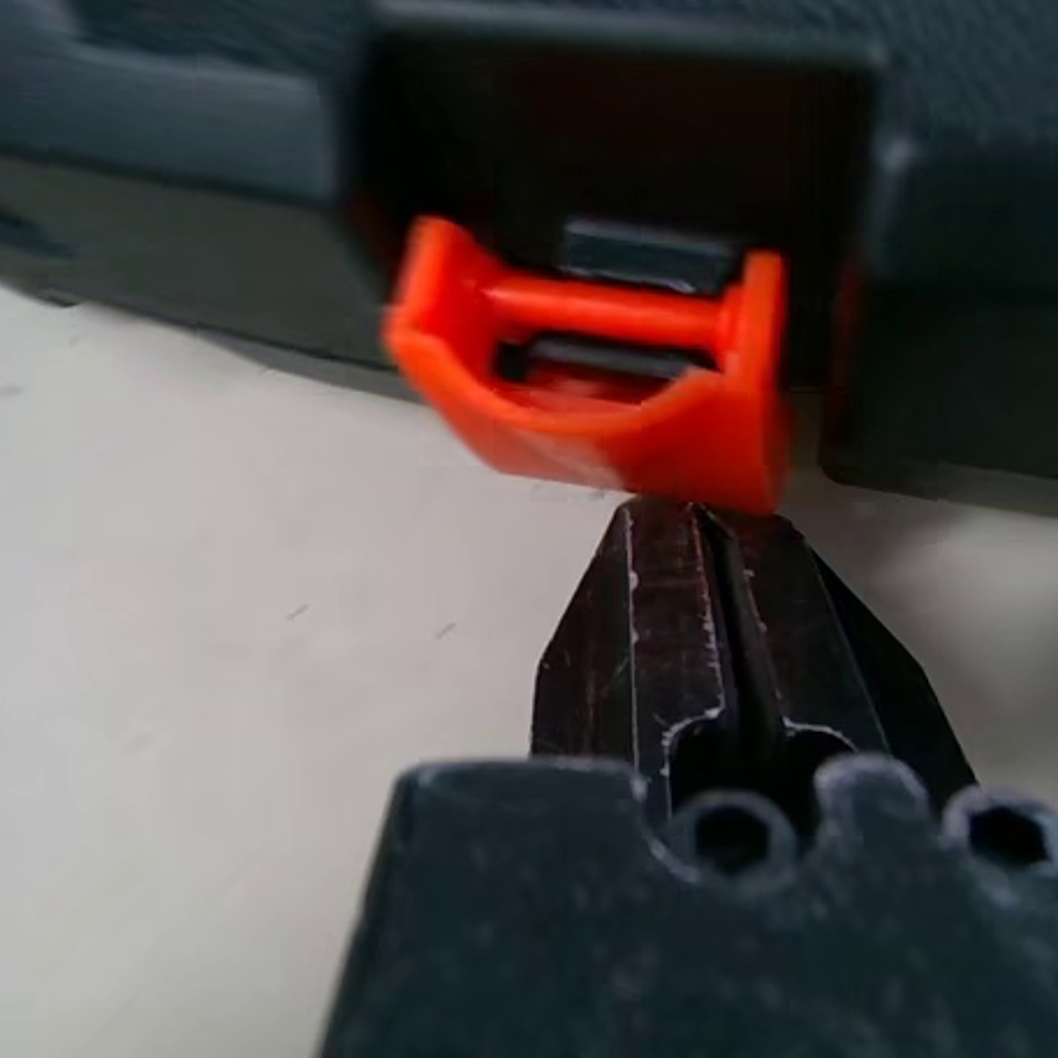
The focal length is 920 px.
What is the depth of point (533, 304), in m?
0.074
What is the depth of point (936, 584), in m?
0.097
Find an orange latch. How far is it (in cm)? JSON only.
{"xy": [526, 357], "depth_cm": 7.8}
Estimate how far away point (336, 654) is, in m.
0.108
